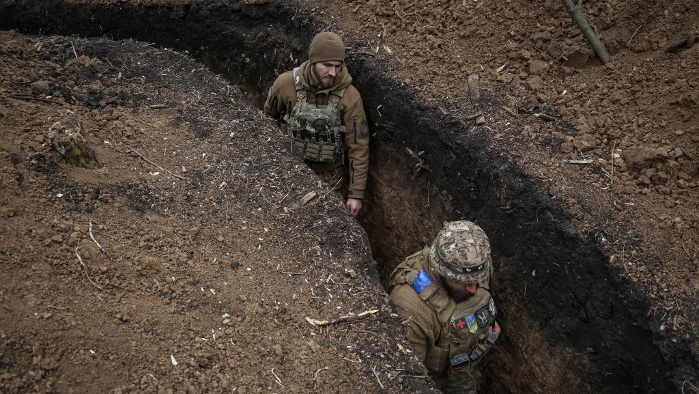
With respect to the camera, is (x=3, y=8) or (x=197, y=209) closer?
(x=197, y=209)

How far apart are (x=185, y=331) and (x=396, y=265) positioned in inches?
136

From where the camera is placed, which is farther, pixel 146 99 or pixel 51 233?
pixel 146 99

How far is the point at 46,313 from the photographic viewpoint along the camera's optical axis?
130 inches

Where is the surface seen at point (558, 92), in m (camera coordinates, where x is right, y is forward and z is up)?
(2.31, 5.60, 1.16)

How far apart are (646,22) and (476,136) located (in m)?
2.28

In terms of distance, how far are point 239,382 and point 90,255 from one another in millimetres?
1499

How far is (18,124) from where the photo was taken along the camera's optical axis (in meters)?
4.56

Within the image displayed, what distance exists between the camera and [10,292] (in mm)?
3316

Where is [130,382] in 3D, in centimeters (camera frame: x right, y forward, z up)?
(-142, 326, -120)

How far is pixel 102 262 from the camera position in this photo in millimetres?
3816

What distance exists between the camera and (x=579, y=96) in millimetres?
5496

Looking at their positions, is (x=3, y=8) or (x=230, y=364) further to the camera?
(x=3, y=8)

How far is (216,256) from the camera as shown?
167 inches

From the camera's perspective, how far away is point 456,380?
478 centimetres

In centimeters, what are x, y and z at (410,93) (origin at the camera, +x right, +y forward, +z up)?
(72, 595, 122)

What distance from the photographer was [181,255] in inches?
163

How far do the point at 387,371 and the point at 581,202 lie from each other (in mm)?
2427

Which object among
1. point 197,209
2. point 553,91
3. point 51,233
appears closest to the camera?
point 51,233

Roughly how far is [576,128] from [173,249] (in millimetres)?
4129

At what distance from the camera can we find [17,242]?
11.9 ft

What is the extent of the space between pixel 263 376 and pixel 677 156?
419 centimetres

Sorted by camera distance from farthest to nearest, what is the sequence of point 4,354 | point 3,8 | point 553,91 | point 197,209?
1. point 3,8
2. point 553,91
3. point 197,209
4. point 4,354
